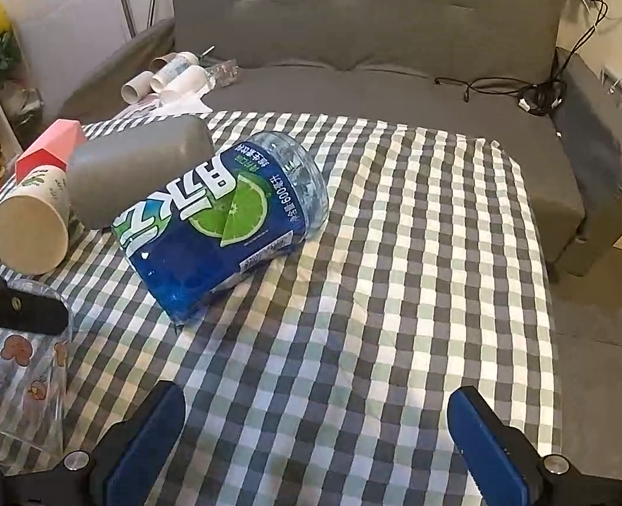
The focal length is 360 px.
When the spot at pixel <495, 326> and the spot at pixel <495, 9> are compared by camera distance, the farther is the spot at pixel <495, 9>.
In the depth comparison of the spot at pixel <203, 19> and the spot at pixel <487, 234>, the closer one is the spot at pixel <487, 234>.
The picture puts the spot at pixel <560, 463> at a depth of 2.4 inches.
